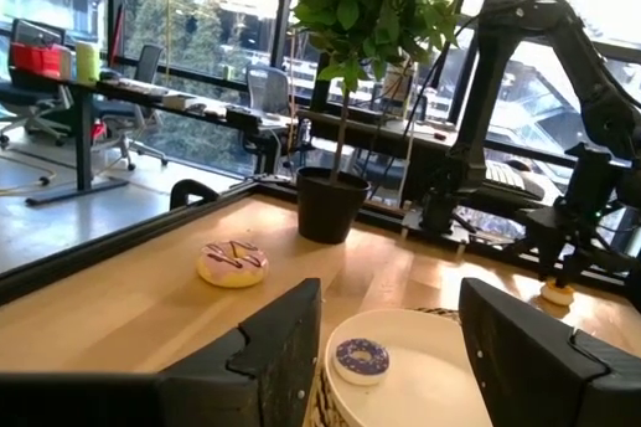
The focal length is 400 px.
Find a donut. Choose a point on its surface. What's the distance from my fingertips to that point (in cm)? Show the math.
Where the fingertips would meet: pixel (385, 298), depth ~ 11.0 cm
Donut: pixel (233, 262), depth ~ 43.5 cm
Ahead = object depth - fingertip depth = 43.5 - 11.0 = 32.5 cm
Right of the fingertips ~ -13.4 cm
Down from the fingertips ~ 1.8 cm
Total distance = sqrt(ahead**2 + right**2 + down**2) = sqrt(32.5**2 + (-13.4)**2 + 1.8**2) = 35.2 cm
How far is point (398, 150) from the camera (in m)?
1.03
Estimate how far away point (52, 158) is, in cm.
302.6
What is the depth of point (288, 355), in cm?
7.1
